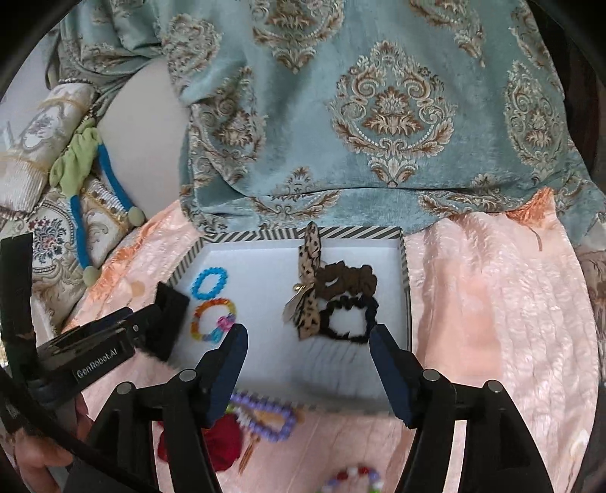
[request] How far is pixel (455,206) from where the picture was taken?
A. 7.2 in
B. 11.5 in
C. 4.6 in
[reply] B. 11.5 in
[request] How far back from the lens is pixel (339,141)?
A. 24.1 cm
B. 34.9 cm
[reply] B. 34.9 cm
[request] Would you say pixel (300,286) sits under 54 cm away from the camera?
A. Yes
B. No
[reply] A. Yes
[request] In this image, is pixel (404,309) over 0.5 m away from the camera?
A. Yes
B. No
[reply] B. No
